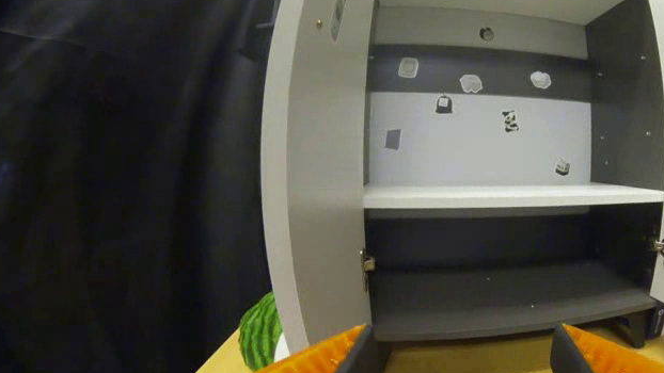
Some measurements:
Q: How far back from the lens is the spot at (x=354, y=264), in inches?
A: 13.3 inches.
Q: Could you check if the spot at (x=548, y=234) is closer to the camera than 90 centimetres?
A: Yes.
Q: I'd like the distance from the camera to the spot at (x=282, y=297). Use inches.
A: 7.1 inches.
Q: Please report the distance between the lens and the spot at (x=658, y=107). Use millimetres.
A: 319 millimetres.
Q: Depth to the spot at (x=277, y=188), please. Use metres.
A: 0.172 metres.
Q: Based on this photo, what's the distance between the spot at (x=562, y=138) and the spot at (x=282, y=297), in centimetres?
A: 66.4 centimetres.
